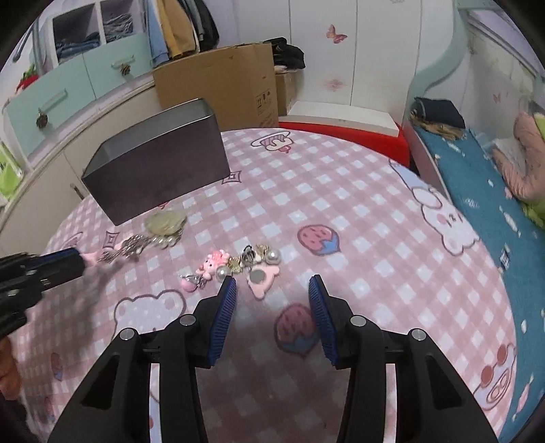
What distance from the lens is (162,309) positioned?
0.13 meters

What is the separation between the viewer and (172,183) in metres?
0.19

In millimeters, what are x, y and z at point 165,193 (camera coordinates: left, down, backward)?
(108, -35, -189)

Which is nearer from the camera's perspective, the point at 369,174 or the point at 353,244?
the point at 353,244

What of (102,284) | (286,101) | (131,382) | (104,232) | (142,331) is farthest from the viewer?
(286,101)

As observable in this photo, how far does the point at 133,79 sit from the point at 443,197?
1.16 metres

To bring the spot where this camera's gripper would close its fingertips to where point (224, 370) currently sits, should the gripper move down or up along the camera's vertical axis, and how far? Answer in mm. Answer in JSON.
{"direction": "down", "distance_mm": 46}

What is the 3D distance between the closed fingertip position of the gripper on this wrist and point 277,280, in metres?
0.006

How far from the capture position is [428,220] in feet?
0.50

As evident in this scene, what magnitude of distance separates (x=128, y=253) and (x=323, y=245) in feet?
0.56

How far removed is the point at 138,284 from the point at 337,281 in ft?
0.49

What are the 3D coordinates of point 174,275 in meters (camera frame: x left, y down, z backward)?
(0.074, 0.035, -0.143)

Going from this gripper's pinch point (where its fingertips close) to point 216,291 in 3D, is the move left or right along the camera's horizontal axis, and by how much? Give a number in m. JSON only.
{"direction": "left", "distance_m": 0.039}

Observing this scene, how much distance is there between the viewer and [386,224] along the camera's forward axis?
155 millimetres

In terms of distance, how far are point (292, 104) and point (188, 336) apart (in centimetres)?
135.8

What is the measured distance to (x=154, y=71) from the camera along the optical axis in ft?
1.95

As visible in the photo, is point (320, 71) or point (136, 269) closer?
point (136, 269)

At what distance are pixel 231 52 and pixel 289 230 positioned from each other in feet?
2.30

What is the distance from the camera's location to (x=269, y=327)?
11.6 centimetres

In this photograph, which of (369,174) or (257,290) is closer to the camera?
(257,290)

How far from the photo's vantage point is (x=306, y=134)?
0.25 meters

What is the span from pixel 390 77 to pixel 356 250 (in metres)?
1.41

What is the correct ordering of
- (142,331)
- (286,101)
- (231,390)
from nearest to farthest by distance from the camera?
(231,390)
(142,331)
(286,101)

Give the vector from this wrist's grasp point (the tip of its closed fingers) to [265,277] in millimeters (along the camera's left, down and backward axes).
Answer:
(6, -4, -7)

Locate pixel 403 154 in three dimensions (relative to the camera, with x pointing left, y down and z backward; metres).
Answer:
(-0.732, -0.419, -0.976)

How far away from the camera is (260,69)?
65.6 cm

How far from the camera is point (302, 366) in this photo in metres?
0.10
